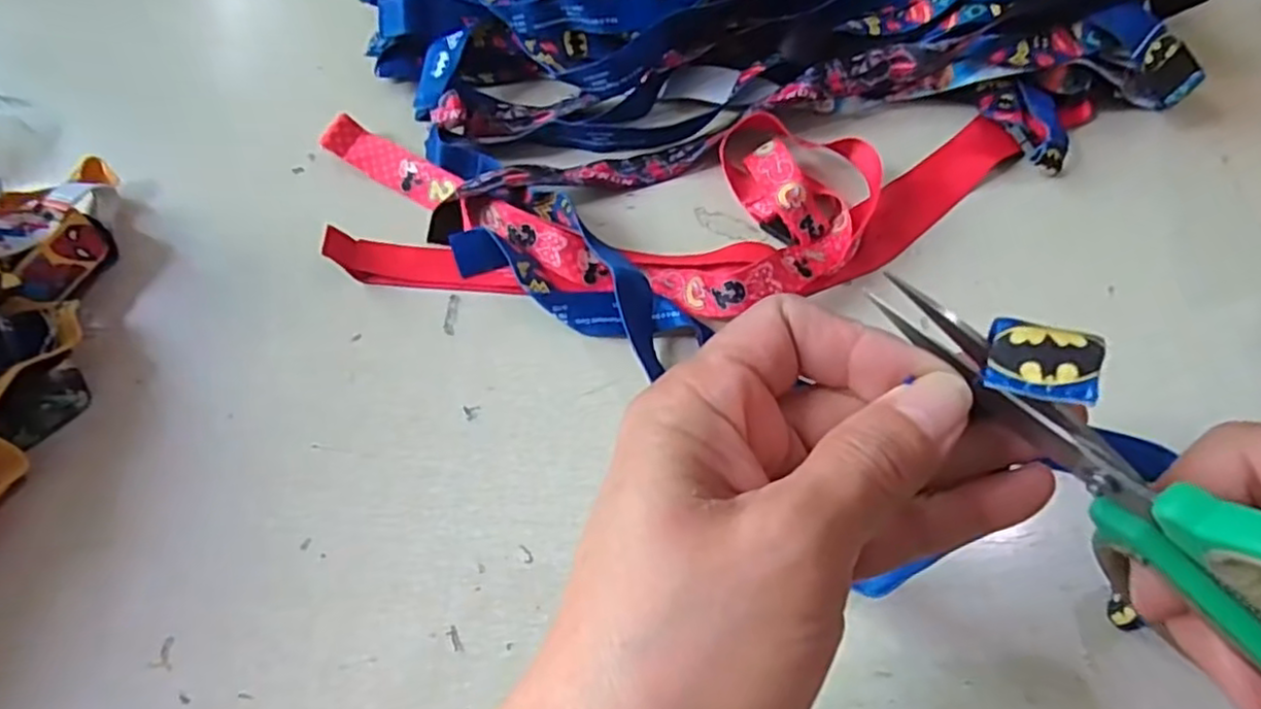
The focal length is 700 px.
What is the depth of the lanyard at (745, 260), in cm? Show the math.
Edge pixels: (322, 145), (1017, 150)
Real size ≈ 33.1 cm
Size in the image = √((1017 − 322)² + (150 − 145)²) = 695 px
Depth = focal length × real size ÷ size in the image = 700 × 33.1 ÷ 695 = 33.3 cm
